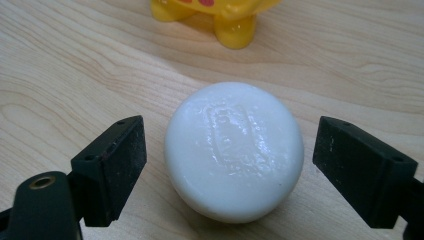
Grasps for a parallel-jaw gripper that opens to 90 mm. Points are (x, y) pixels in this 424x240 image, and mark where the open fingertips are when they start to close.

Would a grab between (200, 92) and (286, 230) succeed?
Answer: Yes

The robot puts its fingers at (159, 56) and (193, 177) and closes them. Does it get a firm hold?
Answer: No

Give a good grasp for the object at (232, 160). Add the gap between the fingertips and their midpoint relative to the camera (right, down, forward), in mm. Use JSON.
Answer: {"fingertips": [[157, 132], [306, 187]], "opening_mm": 86, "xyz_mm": [9, 21, 119]}

